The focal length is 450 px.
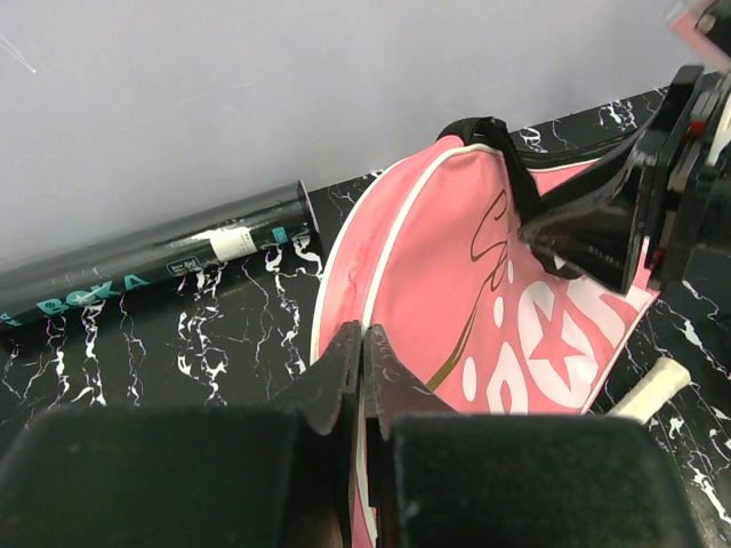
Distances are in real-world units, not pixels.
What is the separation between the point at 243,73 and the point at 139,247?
0.718 ft

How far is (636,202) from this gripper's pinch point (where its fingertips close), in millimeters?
162

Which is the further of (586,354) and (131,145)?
(131,145)

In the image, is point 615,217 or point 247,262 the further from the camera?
point 247,262

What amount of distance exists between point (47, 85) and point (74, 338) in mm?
268

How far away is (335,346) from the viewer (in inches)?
4.70

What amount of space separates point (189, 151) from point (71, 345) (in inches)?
10.05

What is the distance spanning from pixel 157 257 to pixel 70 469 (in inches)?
19.94

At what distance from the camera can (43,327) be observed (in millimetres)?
512

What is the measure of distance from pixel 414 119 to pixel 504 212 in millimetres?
330

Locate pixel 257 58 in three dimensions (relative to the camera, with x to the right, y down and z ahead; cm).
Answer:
(-10.7, -21.4, 43.2)

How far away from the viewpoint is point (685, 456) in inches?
15.10

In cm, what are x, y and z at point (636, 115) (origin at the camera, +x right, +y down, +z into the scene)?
(38.4, -23.2, 62.8)

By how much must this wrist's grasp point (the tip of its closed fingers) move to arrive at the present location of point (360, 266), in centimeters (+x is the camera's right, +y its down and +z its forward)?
(0.0, -2.3, 0.5)

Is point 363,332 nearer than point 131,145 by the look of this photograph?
Yes

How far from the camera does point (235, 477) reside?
0.101ft

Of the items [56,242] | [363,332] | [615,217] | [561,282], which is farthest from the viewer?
[56,242]

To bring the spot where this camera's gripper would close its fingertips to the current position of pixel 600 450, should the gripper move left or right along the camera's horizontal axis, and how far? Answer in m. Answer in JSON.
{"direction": "right", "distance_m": 0.019}

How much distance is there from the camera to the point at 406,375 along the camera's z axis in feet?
0.323

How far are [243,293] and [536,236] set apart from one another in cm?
33.9

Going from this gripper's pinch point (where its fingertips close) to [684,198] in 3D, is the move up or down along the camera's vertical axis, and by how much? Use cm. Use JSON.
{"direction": "up", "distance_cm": 5.6}

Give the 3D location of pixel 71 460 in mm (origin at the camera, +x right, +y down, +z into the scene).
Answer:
(-21, 13, 31)

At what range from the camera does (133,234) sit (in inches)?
19.88

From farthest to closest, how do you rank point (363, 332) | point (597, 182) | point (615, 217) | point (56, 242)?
point (56, 242) → point (597, 182) → point (615, 217) → point (363, 332)

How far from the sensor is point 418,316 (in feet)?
0.573

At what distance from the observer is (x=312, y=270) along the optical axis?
1.727ft

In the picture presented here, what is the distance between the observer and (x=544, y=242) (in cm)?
29.8
